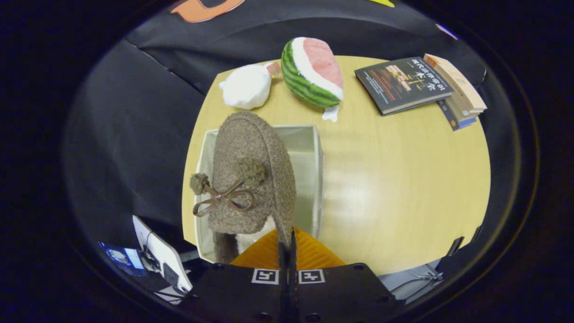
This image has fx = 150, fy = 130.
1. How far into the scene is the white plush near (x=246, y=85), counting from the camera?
Roughly 34.6 centimetres
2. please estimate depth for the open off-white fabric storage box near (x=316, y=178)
Roughly 17.7 centimetres
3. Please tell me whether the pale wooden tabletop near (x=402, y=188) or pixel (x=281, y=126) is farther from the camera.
The pale wooden tabletop near (x=402, y=188)
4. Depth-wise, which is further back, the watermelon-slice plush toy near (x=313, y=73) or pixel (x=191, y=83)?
Pixel (x=191, y=83)
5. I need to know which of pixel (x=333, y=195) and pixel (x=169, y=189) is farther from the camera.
Pixel (x=169, y=189)
